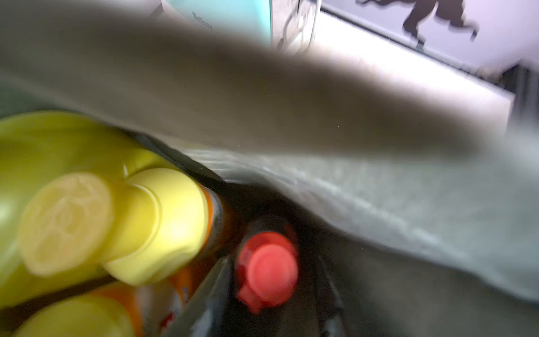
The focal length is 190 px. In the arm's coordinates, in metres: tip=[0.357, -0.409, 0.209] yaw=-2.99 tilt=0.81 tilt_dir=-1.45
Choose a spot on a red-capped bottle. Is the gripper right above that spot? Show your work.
Red-capped bottle: at (268, 268)
Spot straight below the gripper: (271, 268)
Gap right in the picture ≈ -0.002 m
Gap up in the picture ≈ 0.003 m
Picture right, in the arm's axes = (cos(yaw), sin(yaw)) = (cos(-2.99), sin(-2.99)) = (-0.989, -0.151)
Picture up, in the arm's axes = (-sin(yaw), cos(yaw)) = (0.151, -0.989)
Move = gap right · picture right + gap up · picture up = -0.002 · (-0.989, -0.151) + 0.003 · (0.151, -0.989) = (0.002, -0.003) m
Target = tip + move = (0.357, -0.409) + (0.002, -0.003) = (0.359, -0.412) m
Length of the move = √(0.002² + (-0.003)²) = 0.004 m
Lined up (within 0.02 m)? 0.004 < 0.02, so yes
